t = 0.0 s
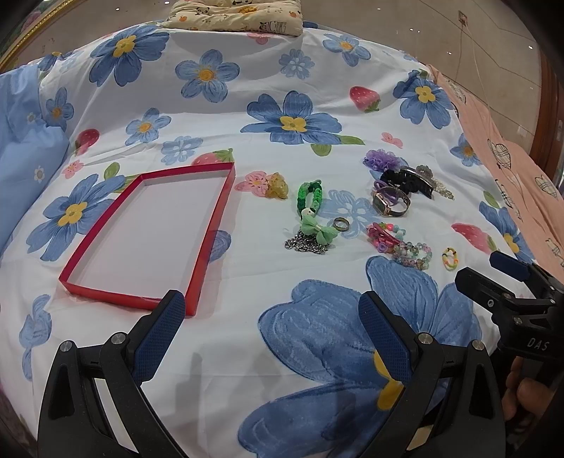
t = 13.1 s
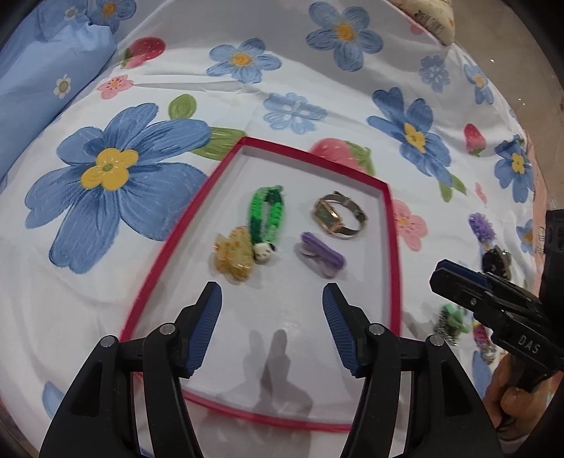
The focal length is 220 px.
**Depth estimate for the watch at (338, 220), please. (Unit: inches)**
8.5

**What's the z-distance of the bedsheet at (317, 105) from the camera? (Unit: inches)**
13.5

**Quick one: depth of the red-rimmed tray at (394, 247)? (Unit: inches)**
8.1

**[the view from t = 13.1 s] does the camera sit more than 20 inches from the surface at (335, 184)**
No.

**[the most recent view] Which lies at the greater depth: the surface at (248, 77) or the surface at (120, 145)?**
surface at (248, 77)

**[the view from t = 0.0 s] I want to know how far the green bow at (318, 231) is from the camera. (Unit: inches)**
9.7

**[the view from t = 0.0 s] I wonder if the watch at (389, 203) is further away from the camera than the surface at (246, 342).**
Yes.

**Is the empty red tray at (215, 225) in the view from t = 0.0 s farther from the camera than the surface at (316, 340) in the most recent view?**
Yes.

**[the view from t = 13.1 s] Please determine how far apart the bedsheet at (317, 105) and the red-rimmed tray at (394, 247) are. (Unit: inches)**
11.2

